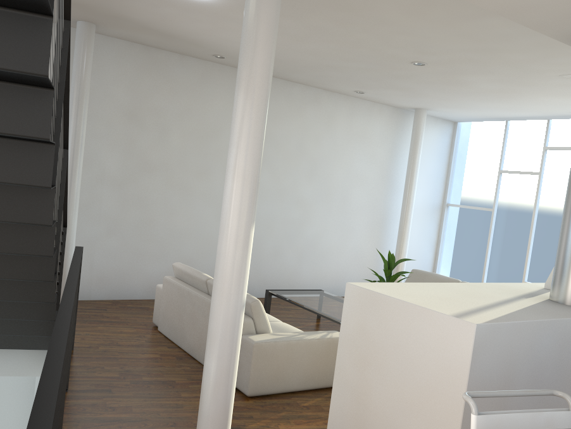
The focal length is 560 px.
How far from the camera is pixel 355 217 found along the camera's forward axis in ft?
22.7

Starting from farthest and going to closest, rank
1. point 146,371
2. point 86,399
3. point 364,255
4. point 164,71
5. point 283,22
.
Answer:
point 364,255, point 164,71, point 283,22, point 146,371, point 86,399

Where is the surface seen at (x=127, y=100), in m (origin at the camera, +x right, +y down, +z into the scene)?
(-1.46, -1.05, 5.17)

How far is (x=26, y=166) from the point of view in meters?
1.99

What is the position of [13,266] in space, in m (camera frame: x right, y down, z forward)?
(-1.32, 0.25, 2.68)

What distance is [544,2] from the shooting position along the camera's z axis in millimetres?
2494

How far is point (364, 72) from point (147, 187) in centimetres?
232

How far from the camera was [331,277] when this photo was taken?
6802mm

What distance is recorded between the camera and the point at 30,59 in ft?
5.01

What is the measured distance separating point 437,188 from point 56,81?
6226 mm

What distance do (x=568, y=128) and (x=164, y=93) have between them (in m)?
4.52

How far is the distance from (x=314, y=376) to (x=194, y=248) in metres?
2.54

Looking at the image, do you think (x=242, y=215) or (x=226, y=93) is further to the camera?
(x=226, y=93)

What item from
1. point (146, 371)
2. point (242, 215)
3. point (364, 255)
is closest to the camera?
point (242, 215)

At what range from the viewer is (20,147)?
6.51ft

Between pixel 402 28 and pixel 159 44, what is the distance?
2344 millimetres

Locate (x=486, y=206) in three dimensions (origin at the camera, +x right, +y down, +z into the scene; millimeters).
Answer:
(2583, -104, 7289)

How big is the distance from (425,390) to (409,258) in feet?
17.5

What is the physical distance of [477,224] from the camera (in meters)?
7.38

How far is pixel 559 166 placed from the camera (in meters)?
6.54

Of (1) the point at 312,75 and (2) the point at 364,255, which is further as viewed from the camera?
(2) the point at 364,255

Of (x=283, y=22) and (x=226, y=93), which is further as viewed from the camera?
(x=226, y=93)

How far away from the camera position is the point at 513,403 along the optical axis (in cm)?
235
